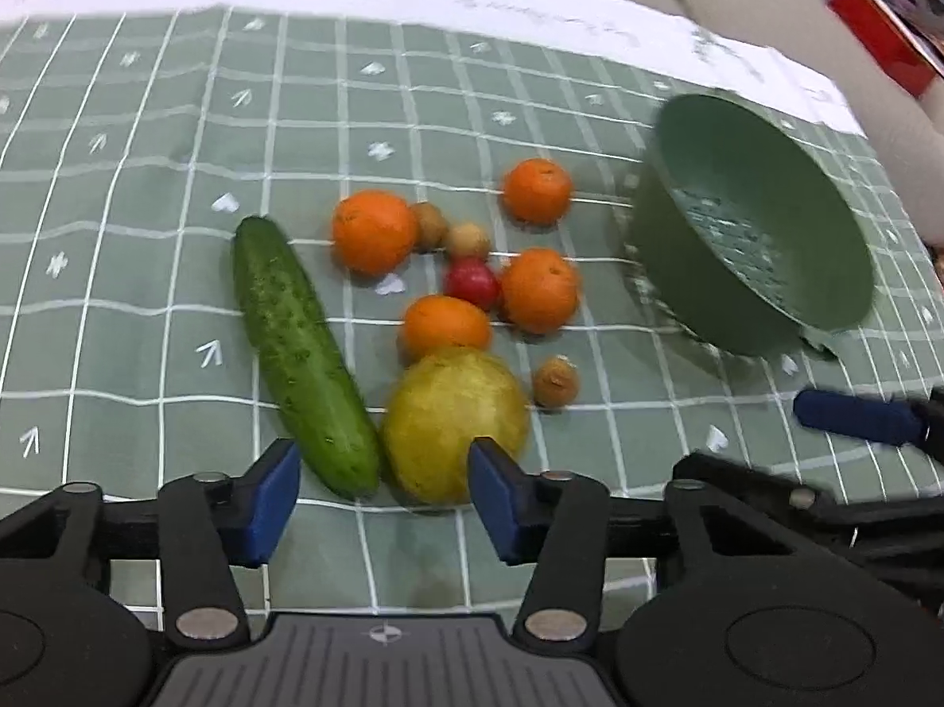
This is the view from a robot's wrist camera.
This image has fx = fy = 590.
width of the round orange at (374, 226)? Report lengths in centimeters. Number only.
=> 4.5
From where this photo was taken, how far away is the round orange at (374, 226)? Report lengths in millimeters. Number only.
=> 303
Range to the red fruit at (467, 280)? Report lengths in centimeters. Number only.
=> 31.7
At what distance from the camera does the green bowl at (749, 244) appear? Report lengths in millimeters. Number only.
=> 407
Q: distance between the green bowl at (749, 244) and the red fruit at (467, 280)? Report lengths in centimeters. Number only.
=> 26.4
